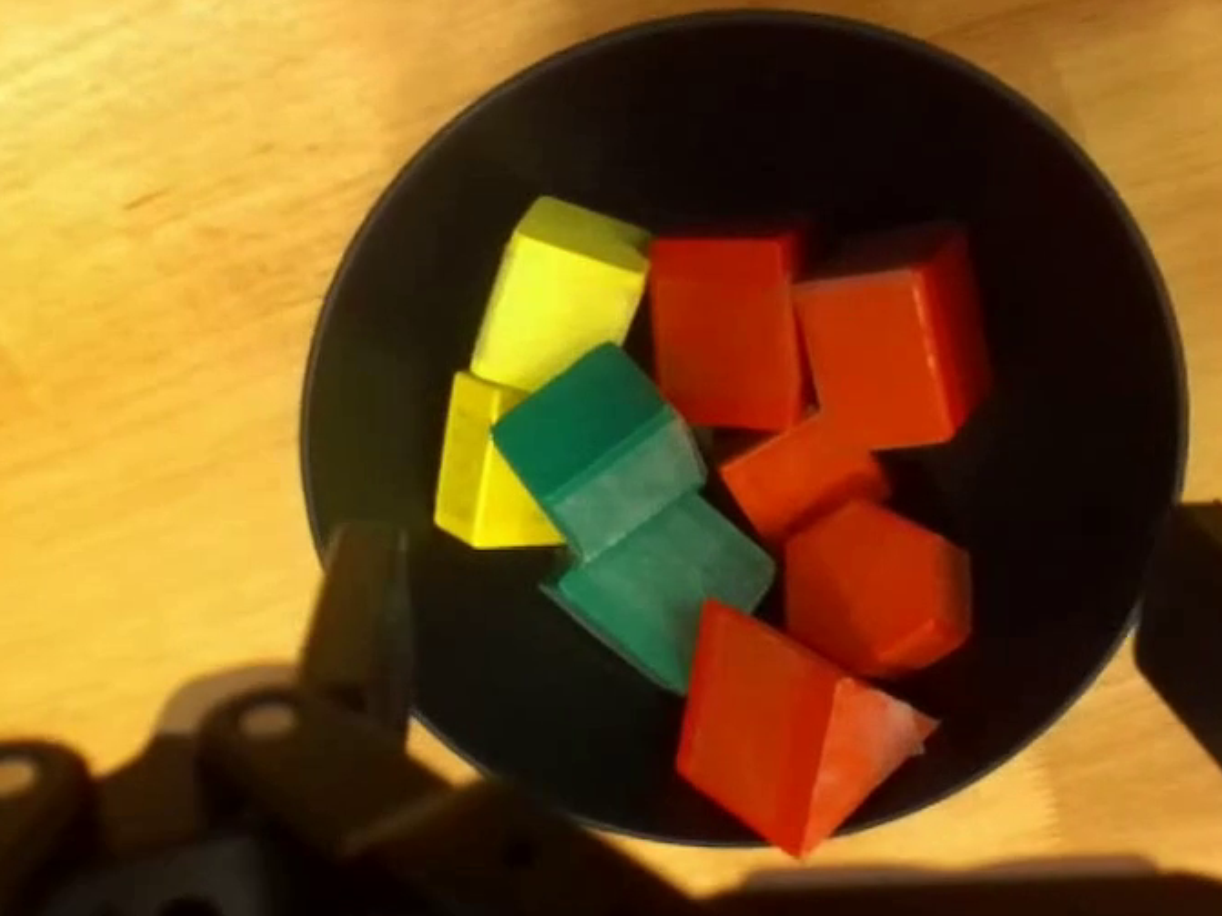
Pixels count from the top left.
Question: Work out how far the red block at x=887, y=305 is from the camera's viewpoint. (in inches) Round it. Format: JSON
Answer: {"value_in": 10}

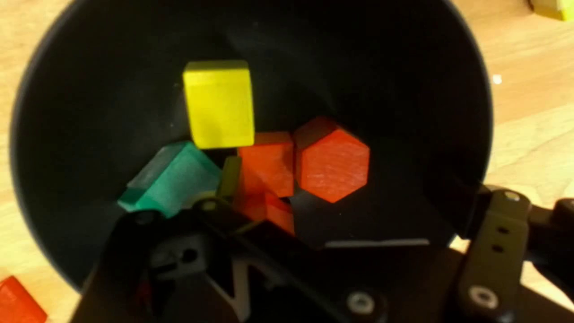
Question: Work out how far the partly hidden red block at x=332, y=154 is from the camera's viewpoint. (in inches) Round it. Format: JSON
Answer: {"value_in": 6}

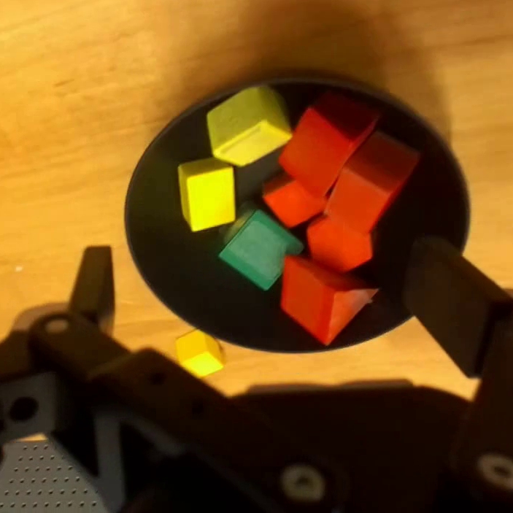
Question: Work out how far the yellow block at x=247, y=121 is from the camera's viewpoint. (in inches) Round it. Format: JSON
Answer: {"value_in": 10}

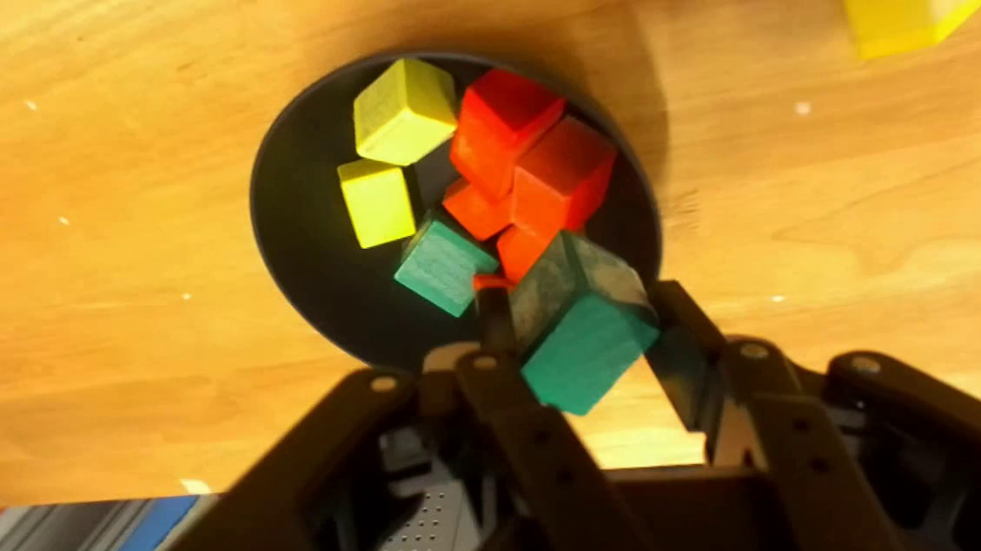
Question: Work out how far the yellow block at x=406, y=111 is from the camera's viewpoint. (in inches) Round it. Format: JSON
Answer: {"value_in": 10}

